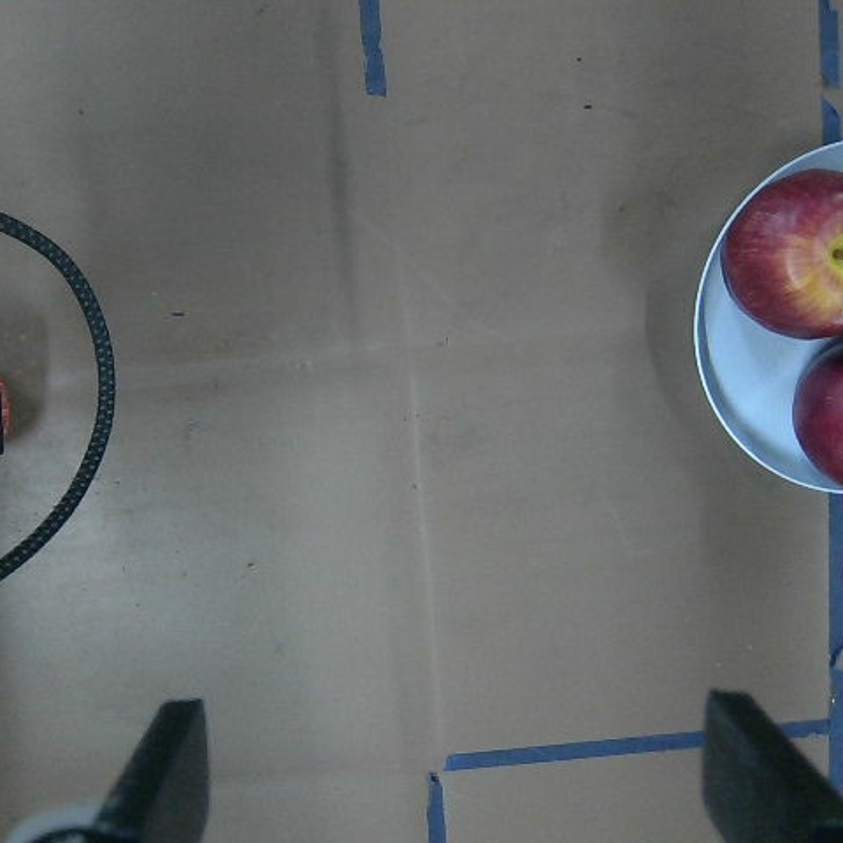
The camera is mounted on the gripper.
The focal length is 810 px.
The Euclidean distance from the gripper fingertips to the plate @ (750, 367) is 0.339 m.
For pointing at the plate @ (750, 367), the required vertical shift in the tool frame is up.
